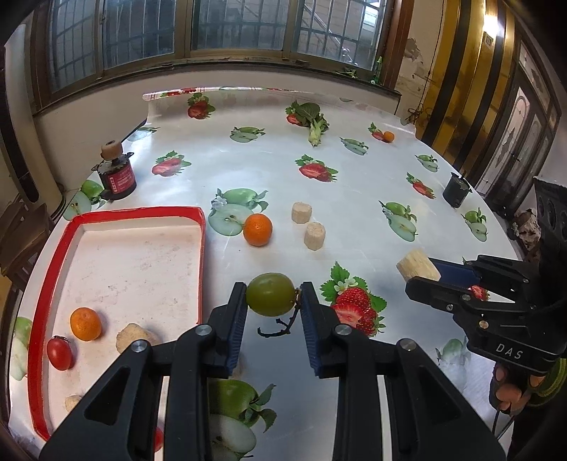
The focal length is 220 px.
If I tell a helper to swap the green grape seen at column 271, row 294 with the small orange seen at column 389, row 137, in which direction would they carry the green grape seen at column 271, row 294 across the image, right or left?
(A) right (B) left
A
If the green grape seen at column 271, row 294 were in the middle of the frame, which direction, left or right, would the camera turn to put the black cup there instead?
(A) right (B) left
A
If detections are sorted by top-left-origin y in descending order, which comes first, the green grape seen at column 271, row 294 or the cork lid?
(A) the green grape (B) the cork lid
A
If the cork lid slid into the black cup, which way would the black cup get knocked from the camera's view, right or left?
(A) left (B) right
B
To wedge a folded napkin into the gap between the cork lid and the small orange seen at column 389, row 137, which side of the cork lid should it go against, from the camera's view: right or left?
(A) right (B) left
A
